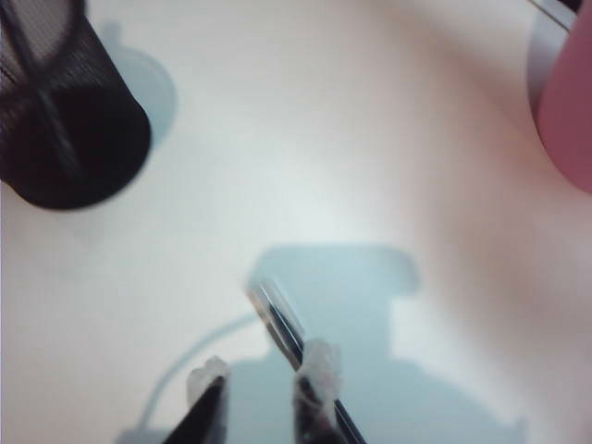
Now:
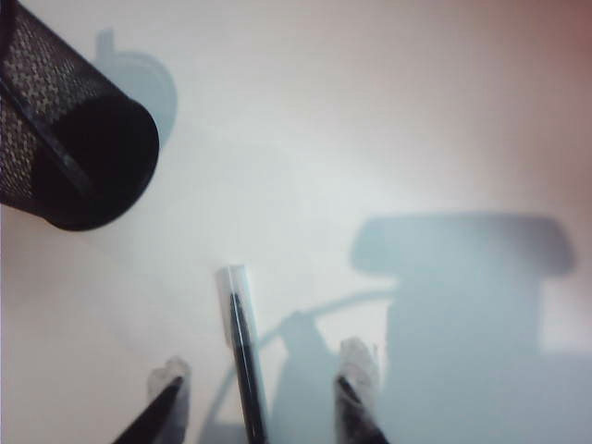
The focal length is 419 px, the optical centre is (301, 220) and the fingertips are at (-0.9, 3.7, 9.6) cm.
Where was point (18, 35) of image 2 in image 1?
[78, 33]
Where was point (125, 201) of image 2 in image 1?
[105, 190]
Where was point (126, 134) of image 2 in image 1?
[126, 132]
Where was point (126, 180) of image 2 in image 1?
[114, 173]
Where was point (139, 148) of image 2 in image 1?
[132, 147]
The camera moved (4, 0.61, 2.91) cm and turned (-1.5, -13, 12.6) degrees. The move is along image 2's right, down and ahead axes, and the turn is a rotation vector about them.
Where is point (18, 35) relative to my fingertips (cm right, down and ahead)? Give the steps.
Same point in image 1: (78, 33)
Lens distortion: small
Corrected for the turn = (78, 33) rotated by (1.5, 13, -12.6) degrees = (154, 77)
Parallax in x = 154 - 18 = 136 px
Pixels from centre = 154 - 301 = -147 px
Depth = (focal length * move right - pixels from centre * move ahead) / parallax = (419 * 4 - (-147) * 2.91) / 136 = (1676 - (-427.77)) / 136 = 2103.77 / 136 = 15.5 cm
Right of the camera = (x - centre x) * depth / focal length = (18 - 301) * 15.5 / 419 = -10.5 cm
Down from the camera = (y - centre y) * depth / focal length = (35 - 220) * 15.5 / 419 = -6.8 cm
Offset = (right, down, depth) - fingertips = (-10.5, -6.8, 15.5) - (-0.9, 3.7, 9.6) = (-9.6, -10.5, 5.9) cm
Between the fingers? no
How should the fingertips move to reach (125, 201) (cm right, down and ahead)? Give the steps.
Same point in image 1: (105, 190)
Lens distortion: small
Corrected for the turn = (105, 190) rotated by (1.5, 13, -12.6) degrees = (208, 212)
Parallax in x = 208 - 125 = 83 px
Pixels from centre = 208 - 301 = -93 px
Depth = (focal length * move right - pixels from centre * move ahead) / parallax = (419 * 4 - (-93) * 2.91) / 83 = (1676 - (-270.63)) / 83 = 1946.63 / 83 = 23.5 cm
Right of the camera = (x - centre x) * depth / focal length = (125 - 301) * 23.5 / 419 = -9.9 cm
Down from the camera = (y - centre y) * depth / focal length = (201 - 220) * 23.5 / 419 = -1.1 cm
Offset = (right, down, depth) - fingertips = (-9.9, -1.1, 23.5) - (-0.9, 3.7, 9.6) = (-9.0, -4.8, 13.9) cm
Between the fingers? no
